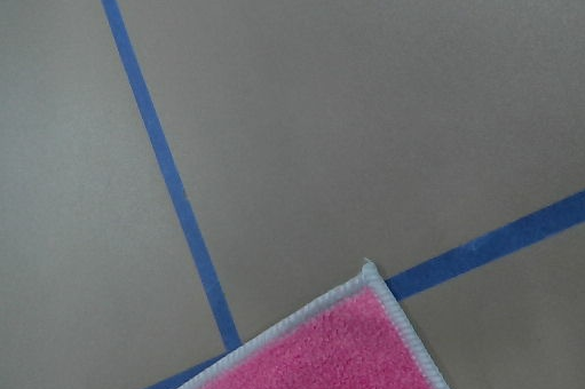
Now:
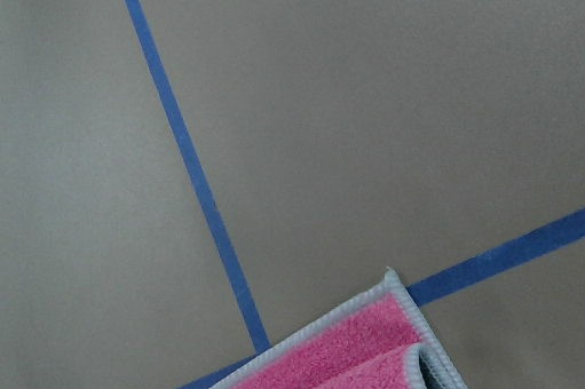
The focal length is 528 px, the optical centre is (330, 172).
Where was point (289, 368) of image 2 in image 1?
[260, 367]
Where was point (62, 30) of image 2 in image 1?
[28, 11]
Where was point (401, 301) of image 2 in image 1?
[379, 295]
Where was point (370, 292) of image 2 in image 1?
[346, 285]
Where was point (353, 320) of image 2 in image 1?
[328, 316]
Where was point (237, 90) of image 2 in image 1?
[209, 72]
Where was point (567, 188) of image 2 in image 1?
[556, 172]
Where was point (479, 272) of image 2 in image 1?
[462, 264]
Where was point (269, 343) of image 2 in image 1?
[240, 341]
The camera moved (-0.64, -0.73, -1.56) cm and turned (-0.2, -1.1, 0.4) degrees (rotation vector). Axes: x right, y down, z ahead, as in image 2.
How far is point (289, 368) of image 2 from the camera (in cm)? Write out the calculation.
Same point in image 1: (260, 367)
Lens distortion: small
With the camera's turn undone = (260, 367) rotated by (0.2, 1.1, -0.4) degrees = (272, 365)
Parallax in x = 272 - 289 = -17 px
Pixels from centre = 272 - 330 = -58 px
Depth = (focal length * move right - pixels from centre * move ahead) / parallax = (528 * (-0.64) - (-58) * (-1.56)) / (-17) = (-337.92 - 90.48) / (-17) = -428.4 / (-17) = 25.2 cm
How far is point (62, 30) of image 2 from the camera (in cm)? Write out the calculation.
Same point in image 1: (28, 11)
Lens distortion: small
With the camera's turn undone = (28, 11) rotated by (0.2, 1.1, -0.4) degrees = (40, 13)
Parallax in x = 40 - 62 = -22 px
Pixels from centre = 40 - 330 = -290 px
Depth = (focal length * move right - pixels from centre * move ahead) / parallax = (528 * (-0.64) - (-290) * (-1.56)) / (-22) = (-337.92 - 452.4) / (-22) = -790.32 / (-22) = 35.9 cm
